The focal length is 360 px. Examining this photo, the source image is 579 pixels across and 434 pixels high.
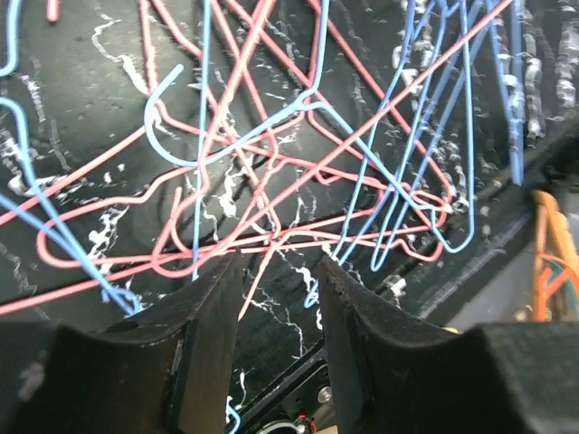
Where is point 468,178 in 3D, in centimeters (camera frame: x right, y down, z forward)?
(22.6, -5.0, 43.0)

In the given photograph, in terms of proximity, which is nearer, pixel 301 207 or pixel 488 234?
pixel 301 207

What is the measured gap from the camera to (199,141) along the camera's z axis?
27.0cm

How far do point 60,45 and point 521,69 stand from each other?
0.485m

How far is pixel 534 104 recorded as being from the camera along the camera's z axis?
1.500 ft

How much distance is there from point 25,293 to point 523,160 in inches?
22.45

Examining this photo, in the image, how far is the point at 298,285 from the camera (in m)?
0.347

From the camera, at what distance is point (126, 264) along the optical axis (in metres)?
0.266

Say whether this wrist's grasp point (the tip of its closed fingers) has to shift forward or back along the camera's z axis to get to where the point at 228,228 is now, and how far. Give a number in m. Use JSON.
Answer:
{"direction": "forward", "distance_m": 0.149}

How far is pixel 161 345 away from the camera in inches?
2.27

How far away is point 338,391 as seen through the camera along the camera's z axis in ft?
0.311

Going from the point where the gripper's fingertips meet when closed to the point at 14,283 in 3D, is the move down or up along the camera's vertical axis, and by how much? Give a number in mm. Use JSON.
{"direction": "down", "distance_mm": 24}

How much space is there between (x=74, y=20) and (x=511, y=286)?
619 mm

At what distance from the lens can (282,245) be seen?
325 millimetres

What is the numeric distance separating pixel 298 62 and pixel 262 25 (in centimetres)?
4.1

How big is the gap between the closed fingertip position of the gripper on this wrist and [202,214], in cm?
15.1

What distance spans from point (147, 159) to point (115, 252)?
7.3 cm

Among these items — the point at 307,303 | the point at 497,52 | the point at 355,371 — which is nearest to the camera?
the point at 355,371

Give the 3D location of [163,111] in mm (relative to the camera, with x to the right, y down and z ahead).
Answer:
(-84, -76, 248)

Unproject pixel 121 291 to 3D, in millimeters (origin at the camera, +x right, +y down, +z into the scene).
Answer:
(-123, 55, 269)

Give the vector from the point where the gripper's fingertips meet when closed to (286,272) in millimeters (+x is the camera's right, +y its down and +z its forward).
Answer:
(5, 31, 187)

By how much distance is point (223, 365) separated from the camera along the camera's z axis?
107 mm

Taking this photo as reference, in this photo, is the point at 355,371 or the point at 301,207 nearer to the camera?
the point at 355,371

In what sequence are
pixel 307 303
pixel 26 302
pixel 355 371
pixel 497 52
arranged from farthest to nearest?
pixel 497 52 → pixel 307 303 → pixel 26 302 → pixel 355 371

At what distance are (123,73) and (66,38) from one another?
0.118ft

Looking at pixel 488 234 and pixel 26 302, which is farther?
pixel 488 234

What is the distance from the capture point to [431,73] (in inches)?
14.25
